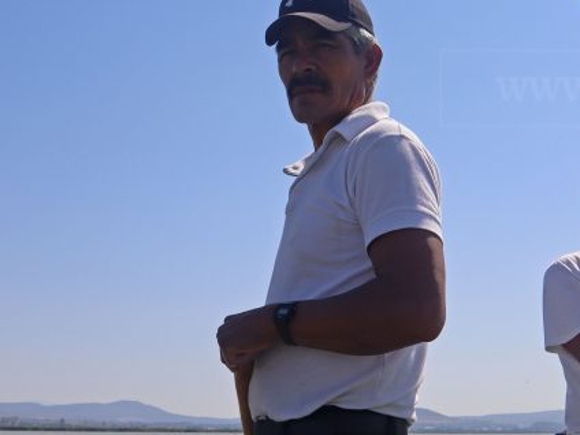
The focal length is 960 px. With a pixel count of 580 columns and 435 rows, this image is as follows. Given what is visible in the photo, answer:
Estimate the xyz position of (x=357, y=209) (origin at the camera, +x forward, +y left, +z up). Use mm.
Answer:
(1774, -126, 14)

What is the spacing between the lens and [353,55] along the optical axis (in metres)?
2.02

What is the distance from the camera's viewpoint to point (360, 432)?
1685 mm

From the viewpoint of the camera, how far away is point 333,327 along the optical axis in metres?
1.69

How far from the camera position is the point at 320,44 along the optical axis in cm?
199

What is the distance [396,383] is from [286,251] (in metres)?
0.35

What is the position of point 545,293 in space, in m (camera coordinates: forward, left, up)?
(2.94, -0.80, -0.24)

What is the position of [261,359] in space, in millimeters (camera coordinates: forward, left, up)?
(1886, 54, -277)

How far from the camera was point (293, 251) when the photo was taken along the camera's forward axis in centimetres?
190

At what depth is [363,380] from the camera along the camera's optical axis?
1.71 metres

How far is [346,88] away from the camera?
6.62 ft

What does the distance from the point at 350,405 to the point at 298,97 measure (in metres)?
0.66

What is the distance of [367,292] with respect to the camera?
1661 mm

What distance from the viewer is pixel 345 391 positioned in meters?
1.71

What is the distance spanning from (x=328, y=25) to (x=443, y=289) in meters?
0.59

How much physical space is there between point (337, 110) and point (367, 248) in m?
0.39

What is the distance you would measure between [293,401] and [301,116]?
0.60m

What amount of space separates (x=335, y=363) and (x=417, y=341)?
6.5 inches
